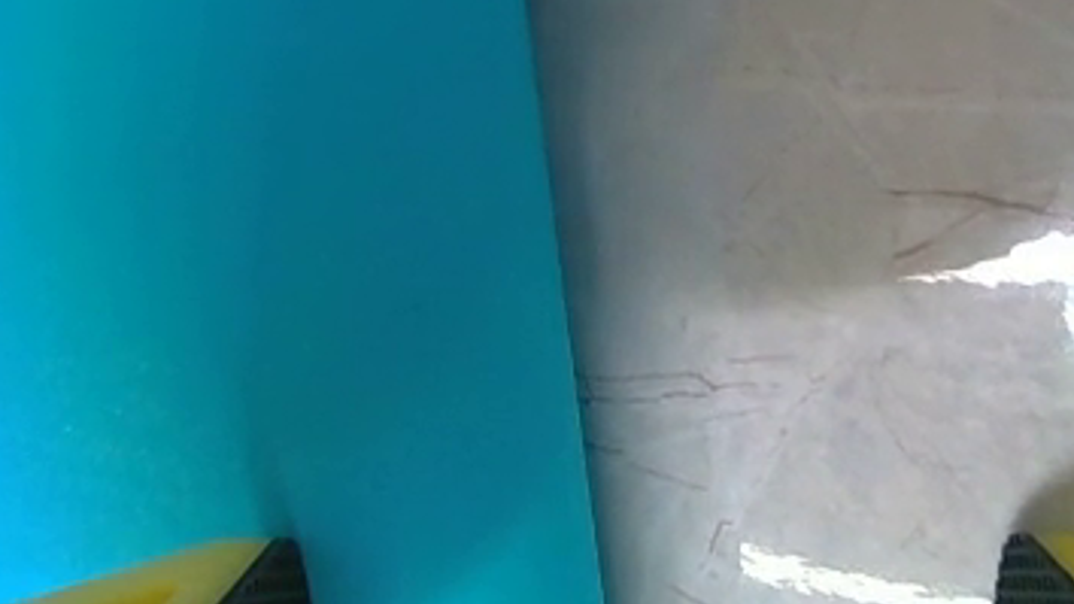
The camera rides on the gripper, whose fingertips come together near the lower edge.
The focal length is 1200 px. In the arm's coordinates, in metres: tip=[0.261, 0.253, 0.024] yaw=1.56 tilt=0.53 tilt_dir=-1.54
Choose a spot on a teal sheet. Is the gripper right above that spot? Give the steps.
Teal sheet: at (116, 217)
Where the gripper would land: (734, 481)
Gap right in the image ≈ -0.043 m
Gap up in the image ≈ 0.027 m
Image right, in the arm's axes = (cos(yaw), sin(yaw)) = (cos(1.56), sin(1.56)) = (0.011, 1.000)
Image up, in the arm's axes = (-sin(yaw), cos(yaw)) = (-1.000, 0.011)
Move = gap right · image right + gap up · image up = -0.043 · (0.011, 1.000) + 0.027 · (-1.000, 0.011) = (-0.027, -0.043) m
Target = tip + move = (0.261, 0.253) + (-0.027, -0.043) = (0.234, 0.210) m
Distance to move = √((-0.027)² + (-0.043)²) = 0.051 m
Lined up (within 0.02 m)? 0.051 ≥ 0.02, so no
